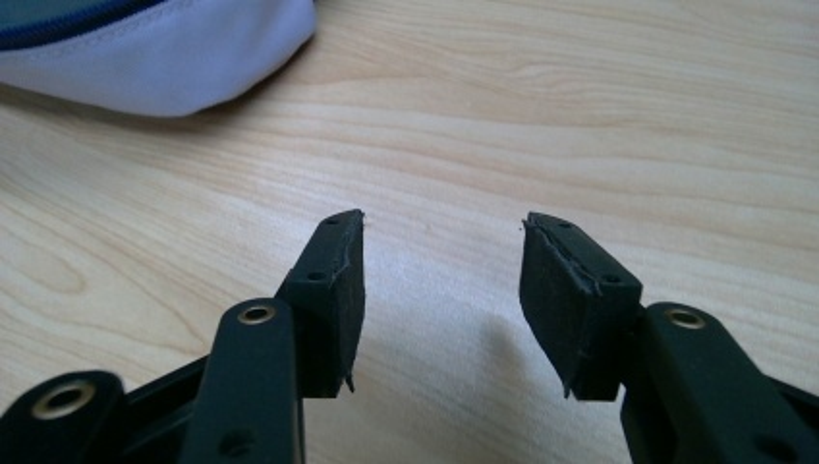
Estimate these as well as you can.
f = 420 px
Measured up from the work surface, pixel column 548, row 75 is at zero centimetres.
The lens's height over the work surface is twelve centimetres.
